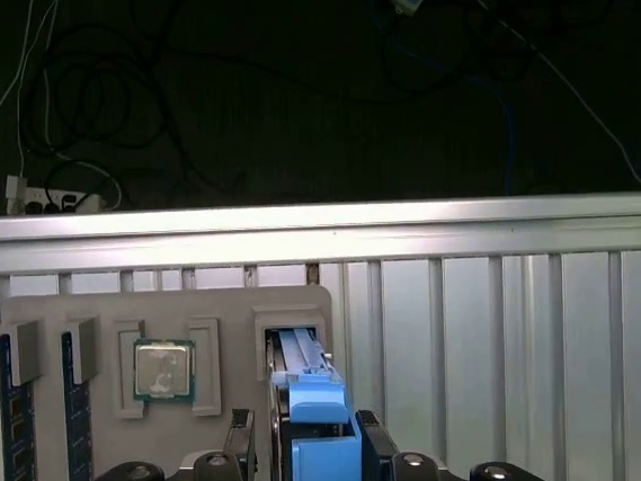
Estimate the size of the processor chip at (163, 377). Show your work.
True span ≈ 3.6 cm
Edge pixels: (163, 340), (163, 399)
Span in pixels = 399 - 340 = 59 px
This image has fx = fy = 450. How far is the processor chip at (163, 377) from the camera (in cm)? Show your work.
Distance = focal length × true span / span in pixels = 450 × 3.6 / 59 = 27.5 cm
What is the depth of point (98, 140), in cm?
110.7
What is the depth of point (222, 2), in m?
1.09
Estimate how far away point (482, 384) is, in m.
0.29
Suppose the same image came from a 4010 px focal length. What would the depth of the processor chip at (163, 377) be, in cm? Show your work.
Distance = focal length × true span / span in pixels = 4010 × 3.6 / 59 = 244.7 cm
